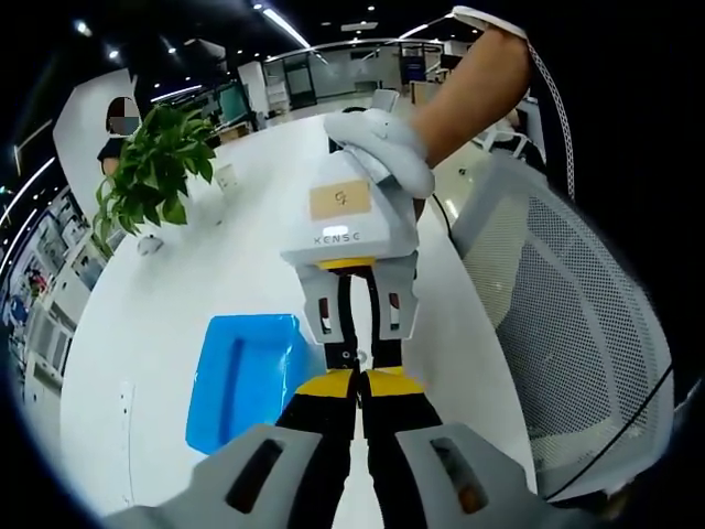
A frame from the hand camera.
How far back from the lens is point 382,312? About 158 mm.
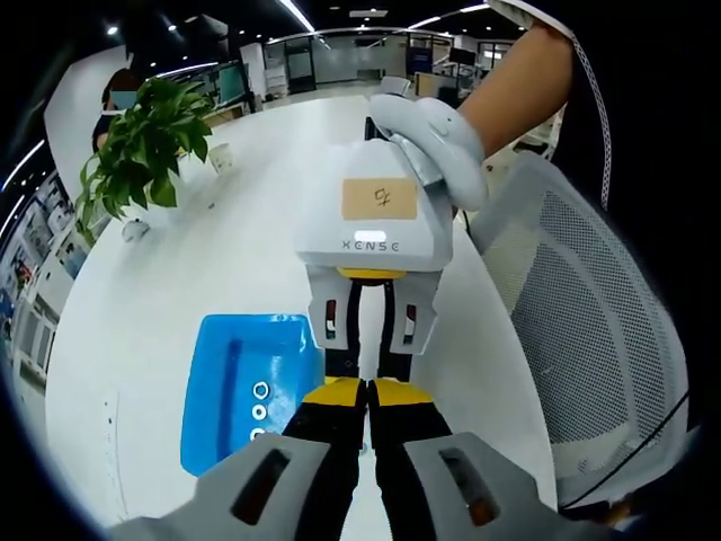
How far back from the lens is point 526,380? About 197 mm.
